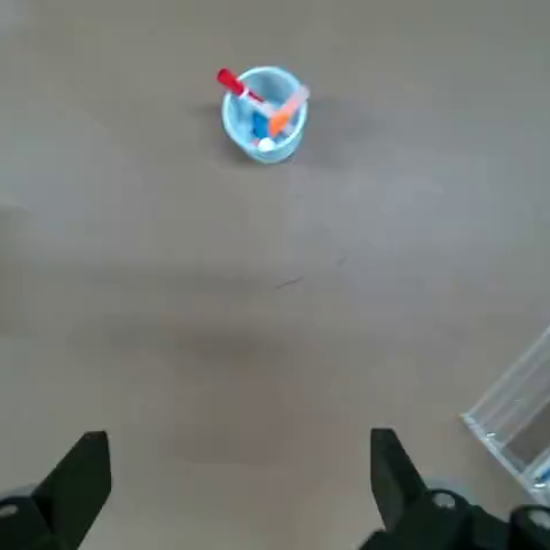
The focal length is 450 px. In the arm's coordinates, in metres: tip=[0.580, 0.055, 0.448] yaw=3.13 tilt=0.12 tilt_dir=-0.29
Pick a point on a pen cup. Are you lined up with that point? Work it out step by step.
Pen cup: at (264, 114)
Where the gripper would land: (300, 290)
Error right in the image ≈ -0.038 m
Error up in the image ≈ 0.212 m
Image right, in the arm's axes = (cos(yaw), sin(yaw)) = (cos(3.13), sin(3.13)) = (-1.000, 0.012)
Image up, in the arm's axes = (-sin(yaw), cos(yaw)) = (-0.012, -1.000)
Move = error right × image right + error up × image up = -0.038 × (-1.000, 0.012) + 0.212 × (-0.012, -1.000) = (0.035, -0.212) m
Goal = tip + move = (0.580, 0.055) + (0.035, -0.212) = (0.615, -0.157) m
Distance to move = √(0.035² + (-0.212)²) = 0.215 m
Lined up (within 0.02 m)? 0.215 ≥ 0.02, so no
